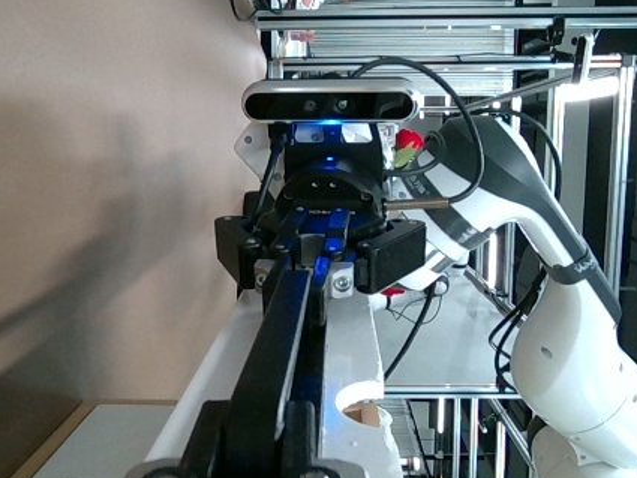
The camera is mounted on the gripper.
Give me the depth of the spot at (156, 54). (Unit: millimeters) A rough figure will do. 615
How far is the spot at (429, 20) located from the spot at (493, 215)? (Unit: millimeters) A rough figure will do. 949
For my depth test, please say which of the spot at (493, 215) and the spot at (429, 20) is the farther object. spot at (429, 20)
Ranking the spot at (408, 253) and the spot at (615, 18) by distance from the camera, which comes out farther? spot at (615, 18)
